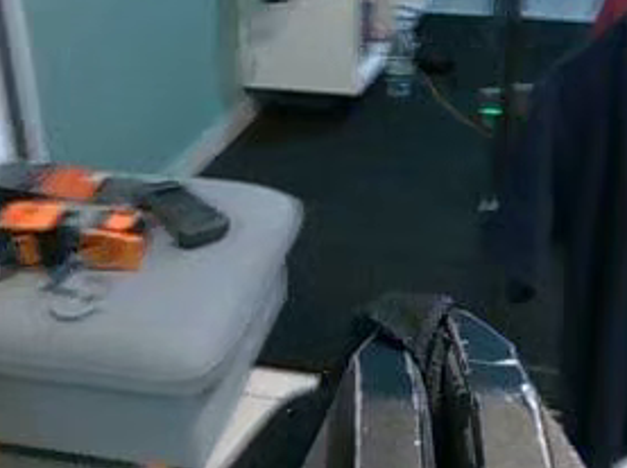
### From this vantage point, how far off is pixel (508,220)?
About 92.8 cm

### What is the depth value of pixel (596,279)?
About 98.0 cm

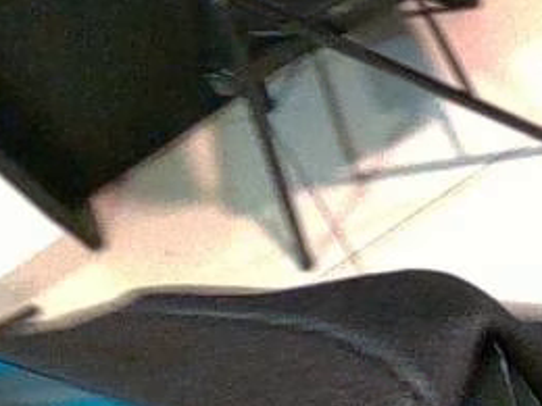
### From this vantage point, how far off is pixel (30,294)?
About 152.4 cm

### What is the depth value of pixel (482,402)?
About 8.4 cm

